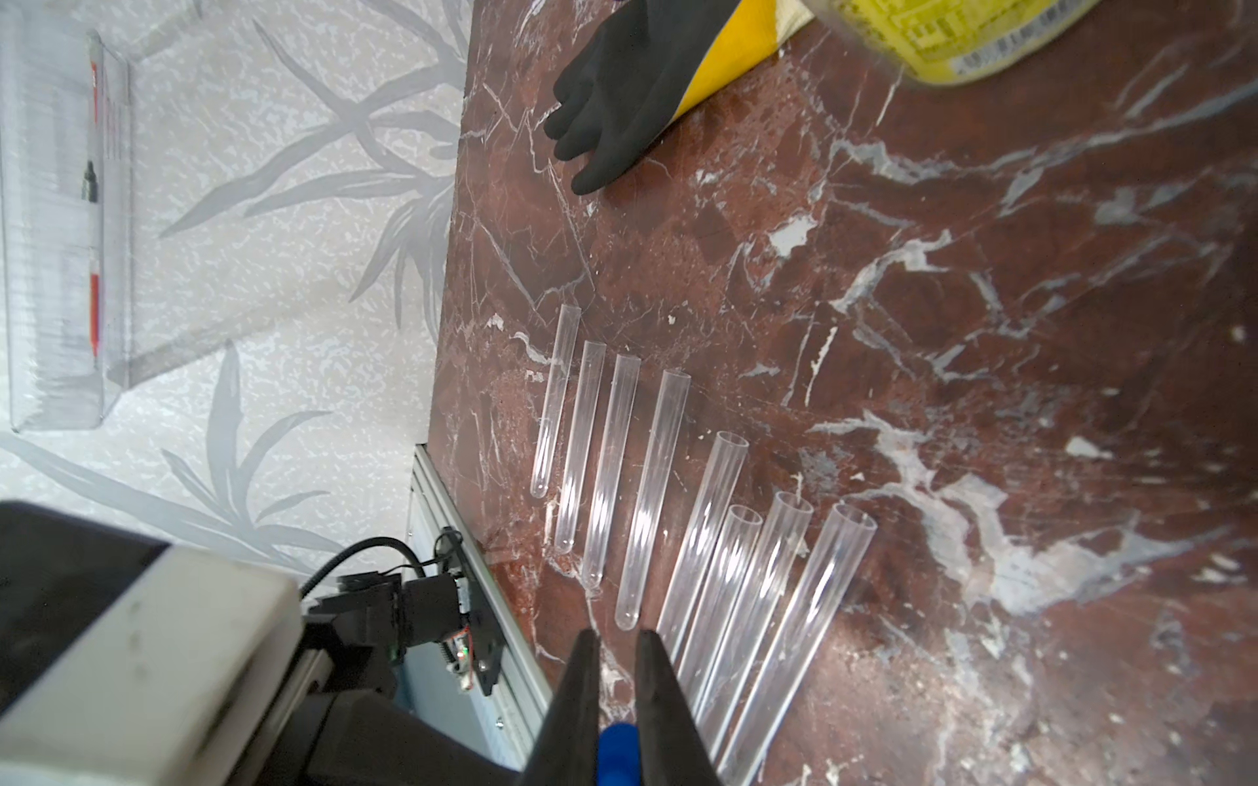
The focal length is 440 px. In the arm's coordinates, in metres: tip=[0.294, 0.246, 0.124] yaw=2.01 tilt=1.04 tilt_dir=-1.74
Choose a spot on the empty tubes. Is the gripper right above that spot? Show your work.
Empty tubes: pixel (656, 485)
Where the gripper would land: (873, 555)
Gap right in the picture ≈ -0.119 m
Gap up in the picture ≈ 0.010 m
Picture right, in the arm's axes = (cos(yaw), sin(yaw)) = (cos(2.01), sin(2.01)) = (-0.425, 0.905)
Picture up, in the arm's axes = (-sin(yaw), cos(yaw)) = (-0.905, -0.425)
Move = gap right × picture right + gap up × picture up = -0.119 × (-0.425, 0.905) + 0.010 × (-0.905, -0.425) = (0.042, -0.112) m
New position = tip + move = (0.294, 0.246) + (0.042, -0.112) = (0.336, 0.134) m
Length of the move = √(0.042² + (-0.112)²) = 0.120 m
Lined up (within 0.02 m)? 0.120 ≥ 0.02, so no
